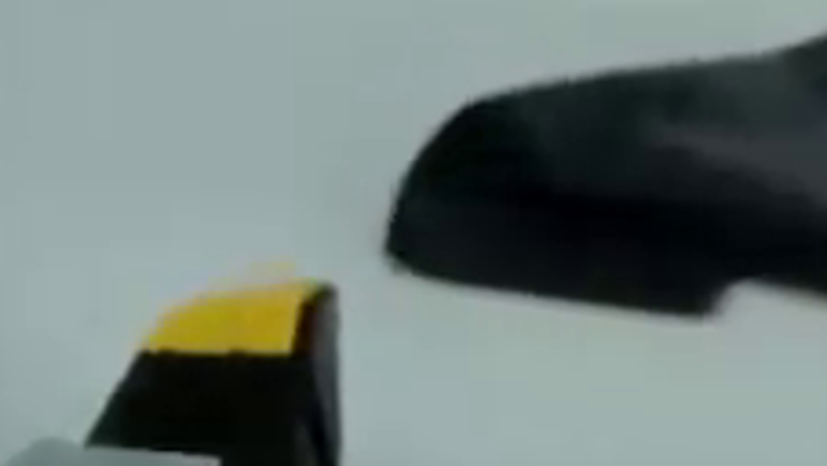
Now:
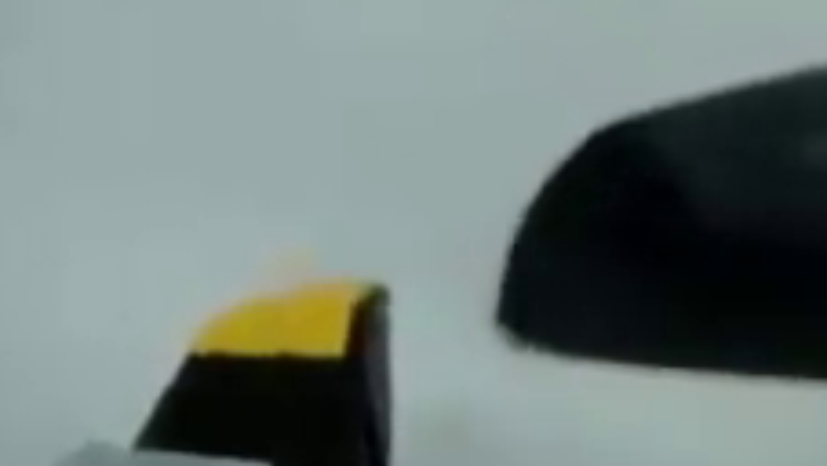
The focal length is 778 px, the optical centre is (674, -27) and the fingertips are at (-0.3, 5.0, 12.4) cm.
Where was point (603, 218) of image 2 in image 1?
[468, 176]
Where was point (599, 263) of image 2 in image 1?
[466, 216]
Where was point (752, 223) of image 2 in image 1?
[595, 190]
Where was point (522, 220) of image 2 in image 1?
[405, 177]
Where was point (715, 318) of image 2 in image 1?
[560, 265]
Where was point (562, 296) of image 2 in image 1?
[437, 242]
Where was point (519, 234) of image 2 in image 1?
[402, 188]
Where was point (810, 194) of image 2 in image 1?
[643, 170]
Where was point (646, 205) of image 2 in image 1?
[502, 167]
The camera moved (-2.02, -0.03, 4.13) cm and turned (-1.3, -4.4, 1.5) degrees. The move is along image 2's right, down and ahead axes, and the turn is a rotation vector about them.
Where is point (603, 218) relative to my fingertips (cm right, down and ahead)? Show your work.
Match in image 1: (468, 176)
Lens distortion: too large to triangulate
Depth ≈ 14.2 cm
Right of the camera ≈ -1.3 cm
Down from the camera ≈ 4.7 cm
Offset = (right, down, depth) - fingertips = (-1.3, 4.7, 14.2) - (-0.3, 5.0, 12.4) = (-1.0, -0.3, 1.8) cm
Is that point where the fingertips would close? no
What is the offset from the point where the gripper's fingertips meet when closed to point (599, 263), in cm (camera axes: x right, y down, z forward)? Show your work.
Match in image 1: (466, 216)
Lens distortion: large, but it has little effect on this depth
Without the rotation = (466, 216) rotated by (1.3, 4.4, -1.5) degrees = (536, 197)
Shift in y = 197 - 263 = -66 px
Pixels from centre = 197 - (-27) = 224 px
Depth = (focal length × move down - pixels from centre × move ahead) / shift = (778 × (-0.03) - 224 × 4.13) / (-66) = (-23.34 - 925.12) / (-66) = -948.46 / (-66) = 14.4 cm
Right of the camera ≈ -1.5 cm
Down from the camera ≈ 5.7 cm
Offset = (right, down, depth) - fingertips = (-1.5, 5.7, 14.4) - (-0.3, 5.0, 12.4) = (-1.2, 0.7, 2.0) cm
Is that point where the fingertips would close? no
